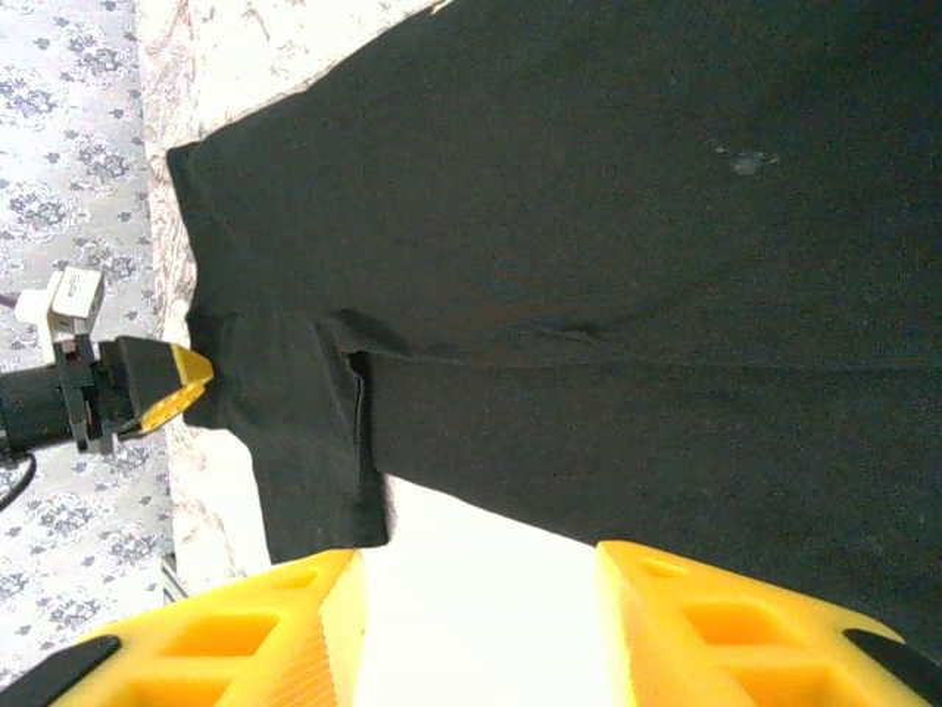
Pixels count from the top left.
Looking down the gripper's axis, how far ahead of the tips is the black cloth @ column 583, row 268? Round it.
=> 6 inches
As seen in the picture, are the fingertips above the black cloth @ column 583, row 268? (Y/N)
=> N
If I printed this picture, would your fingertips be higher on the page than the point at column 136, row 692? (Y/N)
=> Y
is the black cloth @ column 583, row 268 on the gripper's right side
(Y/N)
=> Y
